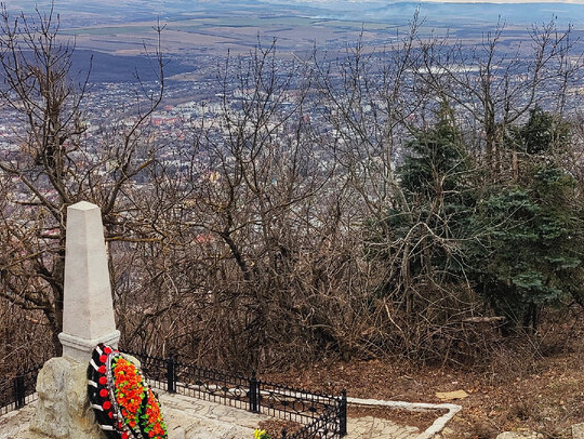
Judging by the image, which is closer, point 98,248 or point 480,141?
point 98,248

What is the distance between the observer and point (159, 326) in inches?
650

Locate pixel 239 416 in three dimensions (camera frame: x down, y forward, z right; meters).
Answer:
(3.32, 12.06, -0.85)

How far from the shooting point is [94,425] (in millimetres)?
9785

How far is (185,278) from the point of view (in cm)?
1723

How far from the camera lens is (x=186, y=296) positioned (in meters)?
16.6

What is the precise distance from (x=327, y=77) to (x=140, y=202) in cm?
549

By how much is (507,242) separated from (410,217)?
84.1 inches

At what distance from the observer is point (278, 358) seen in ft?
53.9

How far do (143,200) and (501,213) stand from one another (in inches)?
321

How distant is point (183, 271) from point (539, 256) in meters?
8.14

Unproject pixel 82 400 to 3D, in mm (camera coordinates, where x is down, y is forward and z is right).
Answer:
(2400, 9697, -2753)

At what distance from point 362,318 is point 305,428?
5.25 meters

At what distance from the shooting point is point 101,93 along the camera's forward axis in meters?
21.0

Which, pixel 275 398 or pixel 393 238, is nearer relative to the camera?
pixel 275 398

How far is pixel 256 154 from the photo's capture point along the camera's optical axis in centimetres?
1553

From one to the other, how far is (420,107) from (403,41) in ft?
8.95

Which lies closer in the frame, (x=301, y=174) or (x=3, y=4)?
(x=3, y=4)

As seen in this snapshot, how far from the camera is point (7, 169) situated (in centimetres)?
1205

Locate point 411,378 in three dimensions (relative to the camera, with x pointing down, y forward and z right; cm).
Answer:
(328, 1442, 250)

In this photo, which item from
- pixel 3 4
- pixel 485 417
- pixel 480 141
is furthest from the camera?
pixel 480 141

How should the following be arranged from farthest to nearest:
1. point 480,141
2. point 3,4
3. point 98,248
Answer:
point 480,141, point 3,4, point 98,248

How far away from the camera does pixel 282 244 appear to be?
1614cm
